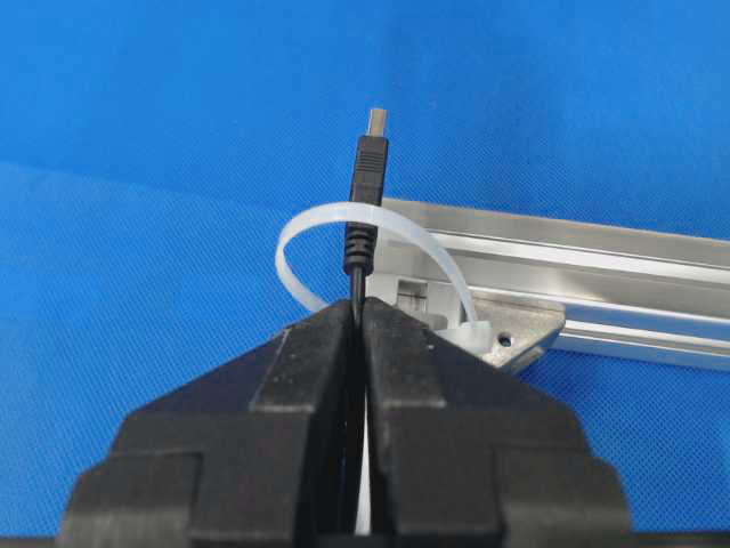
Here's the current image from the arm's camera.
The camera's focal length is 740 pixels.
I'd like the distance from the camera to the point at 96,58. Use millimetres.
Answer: 280 millimetres.
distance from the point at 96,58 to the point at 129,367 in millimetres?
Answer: 131 millimetres.
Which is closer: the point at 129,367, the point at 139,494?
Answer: The point at 139,494.
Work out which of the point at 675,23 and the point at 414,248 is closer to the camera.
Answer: The point at 414,248.
